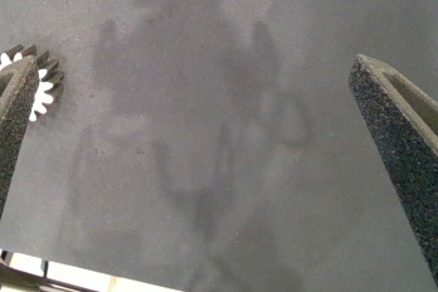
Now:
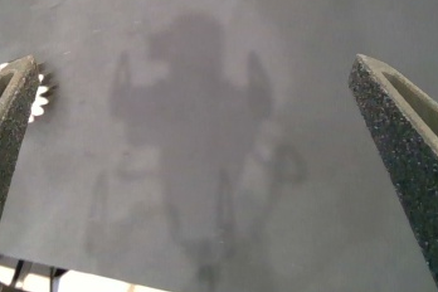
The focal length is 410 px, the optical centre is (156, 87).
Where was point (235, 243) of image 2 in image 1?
[251, 248]
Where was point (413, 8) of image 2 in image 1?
out of view
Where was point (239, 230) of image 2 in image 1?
[256, 236]
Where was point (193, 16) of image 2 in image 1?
[224, 4]
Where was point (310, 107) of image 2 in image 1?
[347, 111]
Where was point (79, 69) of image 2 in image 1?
[90, 58]
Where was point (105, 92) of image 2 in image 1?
[118, 85]
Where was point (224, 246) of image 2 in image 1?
[239, 250]
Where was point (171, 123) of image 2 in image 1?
[191, 122]
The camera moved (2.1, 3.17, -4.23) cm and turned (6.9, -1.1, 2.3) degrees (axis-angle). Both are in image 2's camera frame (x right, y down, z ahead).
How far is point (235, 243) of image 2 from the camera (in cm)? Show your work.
Same point in image 1: (251, 248)
Lens distortion: small
Corrected for the turn = (251, 248) rotated by (-6.9, 1.1, -2.3) degrees = (273, 305)
Parallax in y = 305 - 243 = 62 px
Pixels from centre = 305 - 87 = 218 px
Depth = (focal length * move down - pixels from centre * move ahead) / parallax = (410 * 3.17 - 218 * (-4.23)) / 62 = (1299.7 - (-922.14)) / 62 = 2221.84 / 62 = 35.8 cm
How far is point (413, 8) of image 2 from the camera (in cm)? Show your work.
Same point in image 1: out of view, so can't triangulate
Depth ~ 32.0 cm
